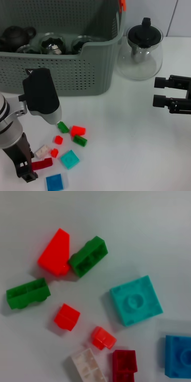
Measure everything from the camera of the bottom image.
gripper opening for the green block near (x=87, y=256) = 17 millimeters
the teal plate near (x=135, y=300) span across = 33 millimeters
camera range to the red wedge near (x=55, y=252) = 183 millimeters
